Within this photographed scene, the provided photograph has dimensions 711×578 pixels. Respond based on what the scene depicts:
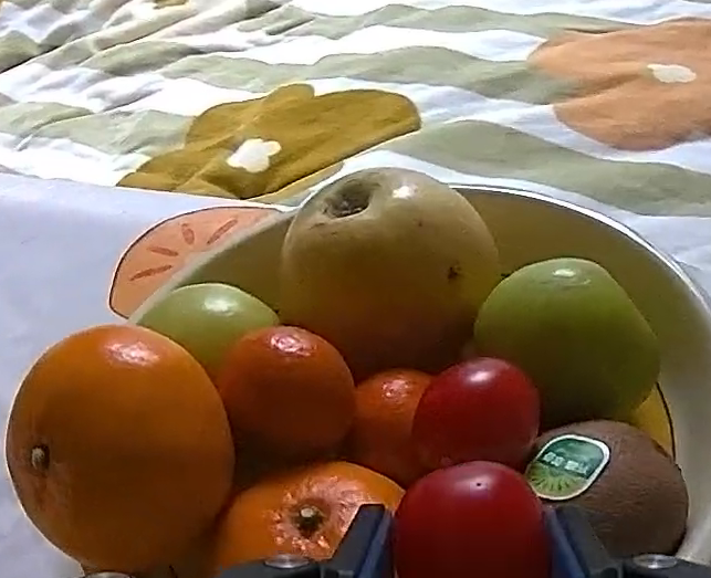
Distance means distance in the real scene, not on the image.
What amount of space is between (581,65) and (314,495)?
705mm

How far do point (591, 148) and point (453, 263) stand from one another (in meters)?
0.49

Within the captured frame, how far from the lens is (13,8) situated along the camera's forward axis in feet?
3.99

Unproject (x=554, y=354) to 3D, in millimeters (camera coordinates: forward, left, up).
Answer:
(221, -54, -18)

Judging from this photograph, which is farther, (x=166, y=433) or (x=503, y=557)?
(x=166, y=433)

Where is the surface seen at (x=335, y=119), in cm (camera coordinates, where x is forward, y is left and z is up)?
(79.4, 2.1, 16.5)

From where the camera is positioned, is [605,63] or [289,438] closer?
[289,438]

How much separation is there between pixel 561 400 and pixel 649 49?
0.69 m

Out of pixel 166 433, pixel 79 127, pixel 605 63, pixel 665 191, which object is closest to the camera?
pixel 166 433

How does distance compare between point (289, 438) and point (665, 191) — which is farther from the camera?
point (665, 191)

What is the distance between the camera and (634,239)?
0.865 ft

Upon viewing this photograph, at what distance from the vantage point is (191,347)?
233mm

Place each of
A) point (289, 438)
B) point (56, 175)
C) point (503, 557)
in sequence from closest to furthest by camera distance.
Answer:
point (503, 557)
point (289, 438)
point (56, 175)

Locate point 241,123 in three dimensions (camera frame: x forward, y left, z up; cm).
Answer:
(85.3, 12.2, 17.4)

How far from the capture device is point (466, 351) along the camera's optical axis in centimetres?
24.7

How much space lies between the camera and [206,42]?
1.03 meters

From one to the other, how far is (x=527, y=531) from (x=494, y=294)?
0.396ft

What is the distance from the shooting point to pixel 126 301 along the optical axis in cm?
34.7

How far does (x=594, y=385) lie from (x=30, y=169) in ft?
2.73

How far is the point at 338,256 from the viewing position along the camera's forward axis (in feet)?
0.81

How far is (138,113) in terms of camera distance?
93.3 centimetres

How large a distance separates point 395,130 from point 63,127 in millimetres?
449

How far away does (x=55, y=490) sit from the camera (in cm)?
18.2
